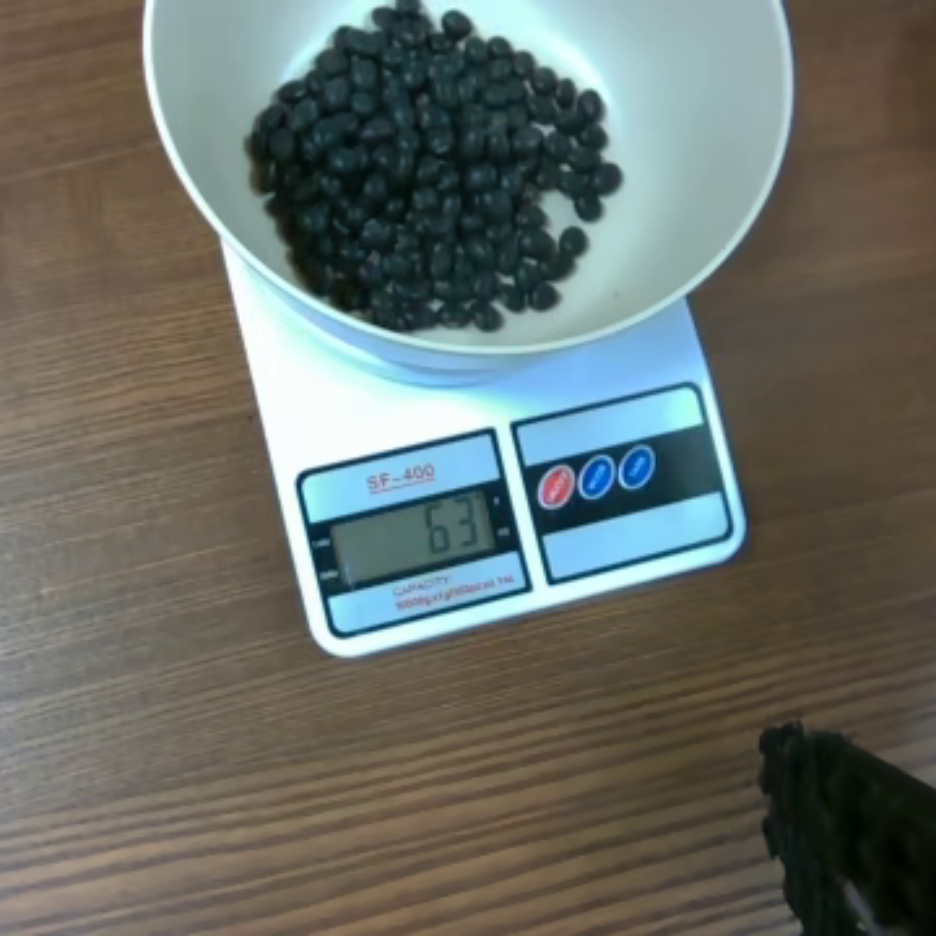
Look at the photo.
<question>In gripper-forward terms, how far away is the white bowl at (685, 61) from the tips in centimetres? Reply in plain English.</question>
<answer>The white bowl is 21.5 centimetres ahead.</answer>
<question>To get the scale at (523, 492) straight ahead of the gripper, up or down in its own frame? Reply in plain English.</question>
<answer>The gripper should go down.</answer>
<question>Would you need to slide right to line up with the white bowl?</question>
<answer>yes</answer>
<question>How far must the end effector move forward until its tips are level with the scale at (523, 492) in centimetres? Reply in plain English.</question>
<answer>Approximately 17.8 centimetres.</answer>
